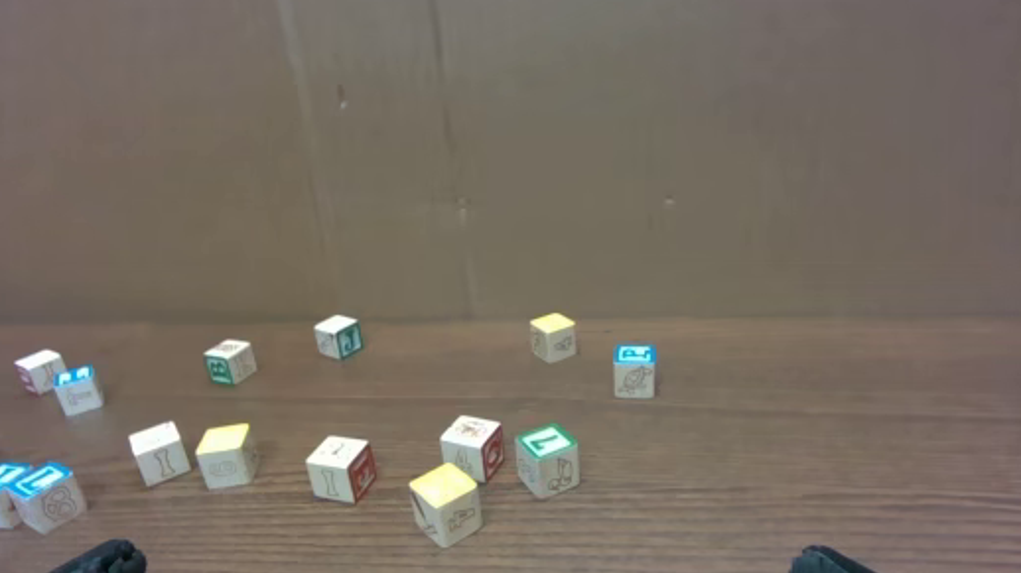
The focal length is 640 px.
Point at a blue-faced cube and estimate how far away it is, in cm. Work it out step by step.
Position in the image: (633, 355)
Edges: (634, 345), (634, 396)
Span in the image = 396 − 345 = 51 px
Physical span ≈ 3.9 cm
Depth = focal length × physical span ÷ span in the image = 640 × 3.9 ÷ 51 = 48.9 cm
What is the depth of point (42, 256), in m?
0.780
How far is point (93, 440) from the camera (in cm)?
51.1
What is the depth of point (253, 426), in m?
0.508
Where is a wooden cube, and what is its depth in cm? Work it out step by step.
Position in the image: (440, 491)
Edges: (430, 473), (464, 537)
Span in the image = √((464 − 430)² + (537 − 473)²) = 72 px
Physical span ≈ 4.1 cm
Depth = focal length × physical span ÷ span in the image = 640 × 4.1 ÷ 72 = 36.4 cm
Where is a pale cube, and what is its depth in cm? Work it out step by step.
Position in the image: (340, 461)
Edges: (306, 464), (376, 474)
Span in the image = √((376 − 306)² + (474 − 464)²) = 71 px
Physical span ≈ 4.5 cm
Depth = focal length × physical span ÷ span in the image = 640 × 4.5 ÷ 71 = 40.6 cm
